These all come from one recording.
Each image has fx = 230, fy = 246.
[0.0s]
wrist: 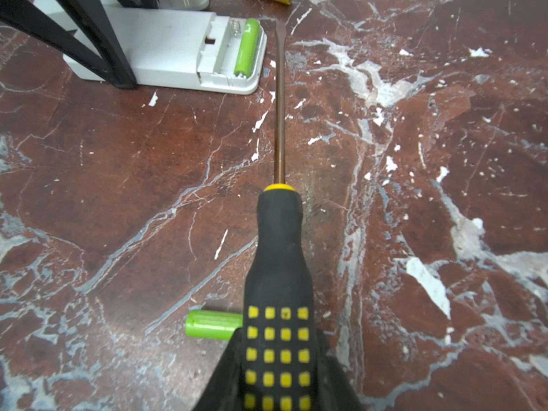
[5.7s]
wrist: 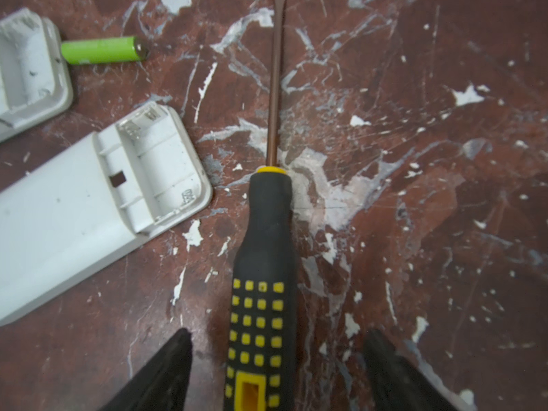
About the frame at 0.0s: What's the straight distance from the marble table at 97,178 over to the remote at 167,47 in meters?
Approximately 0.088 m.
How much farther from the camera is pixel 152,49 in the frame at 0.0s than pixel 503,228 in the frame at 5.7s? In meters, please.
0.050 m.
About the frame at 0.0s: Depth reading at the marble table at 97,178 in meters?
Approximately 0.137 m.
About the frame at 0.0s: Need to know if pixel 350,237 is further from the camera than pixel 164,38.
No.
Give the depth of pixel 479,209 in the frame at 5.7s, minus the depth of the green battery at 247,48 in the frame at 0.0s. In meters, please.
-0.049 m.
